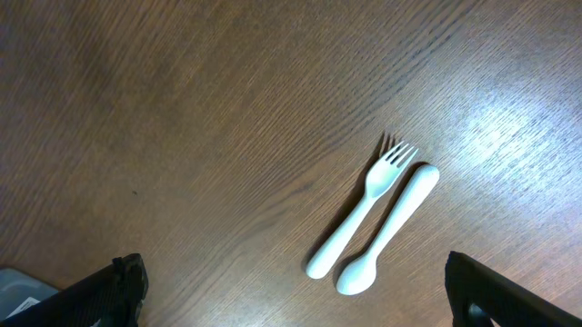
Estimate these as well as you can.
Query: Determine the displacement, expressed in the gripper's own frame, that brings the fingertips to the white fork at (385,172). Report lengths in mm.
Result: The TCP reaches the white fork at (385,172) after a tool-frame translation of 82mm to the right, 42mm down and 157mm forward.
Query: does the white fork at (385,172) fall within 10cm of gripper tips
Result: Nope.
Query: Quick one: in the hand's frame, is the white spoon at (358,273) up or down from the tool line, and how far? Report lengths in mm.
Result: The gripper's vertical error to the white spoon at (358,273), expressed in its own frame, is 150mm down.
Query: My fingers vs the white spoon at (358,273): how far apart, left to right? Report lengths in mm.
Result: In the left-right direction, the white spoon at (358,273) is displaced from the claw by 69mm to the right.
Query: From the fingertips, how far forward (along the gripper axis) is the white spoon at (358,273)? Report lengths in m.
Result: Counting only the direction the gripper points, the white spoon at (358,273) is ahead of the jaw tips by 0.148m.
